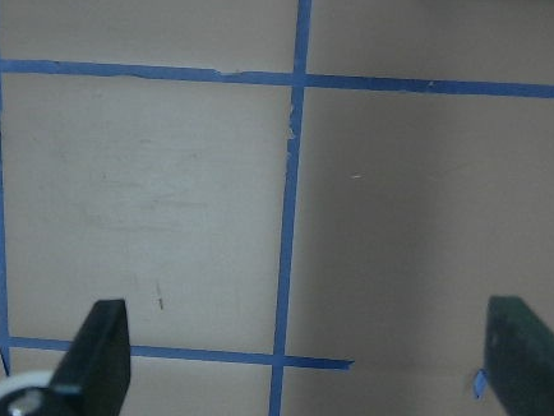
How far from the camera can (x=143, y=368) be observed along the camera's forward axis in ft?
1.728

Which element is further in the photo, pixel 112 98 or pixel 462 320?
pixel 462 320

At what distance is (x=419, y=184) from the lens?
1.558 ft

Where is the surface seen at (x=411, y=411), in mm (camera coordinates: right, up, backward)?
(116, -175, -530)

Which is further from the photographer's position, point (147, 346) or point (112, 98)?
point (147, 346)

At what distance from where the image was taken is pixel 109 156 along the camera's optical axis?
47.6 centimetres

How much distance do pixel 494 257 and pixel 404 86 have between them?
0.518 ft

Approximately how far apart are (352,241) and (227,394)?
176 mm

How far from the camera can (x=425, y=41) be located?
445mm

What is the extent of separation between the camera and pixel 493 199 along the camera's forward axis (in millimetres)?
476

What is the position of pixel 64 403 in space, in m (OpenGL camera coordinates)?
(-0.037, -0.034, -0.105)

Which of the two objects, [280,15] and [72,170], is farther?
[72,170]

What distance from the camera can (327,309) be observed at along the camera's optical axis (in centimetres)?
50.6

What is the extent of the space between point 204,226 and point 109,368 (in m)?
0.362

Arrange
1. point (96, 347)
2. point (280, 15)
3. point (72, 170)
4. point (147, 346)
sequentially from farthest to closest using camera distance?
1. point (147, 346)
2. point (72, 170)
3. point (280, 15)
4. point (96, 347)

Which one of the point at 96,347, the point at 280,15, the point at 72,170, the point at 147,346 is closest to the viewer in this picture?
the point at 96,347

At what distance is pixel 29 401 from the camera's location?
0.330 feet

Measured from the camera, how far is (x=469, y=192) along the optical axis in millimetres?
475

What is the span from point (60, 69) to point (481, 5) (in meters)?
0.325

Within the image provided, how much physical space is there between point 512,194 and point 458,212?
4.3 centimetres

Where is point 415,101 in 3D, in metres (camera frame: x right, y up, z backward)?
(0.106, 0.082, -0.457)

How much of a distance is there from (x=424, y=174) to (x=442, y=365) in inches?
6.58

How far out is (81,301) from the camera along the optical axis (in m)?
0.512
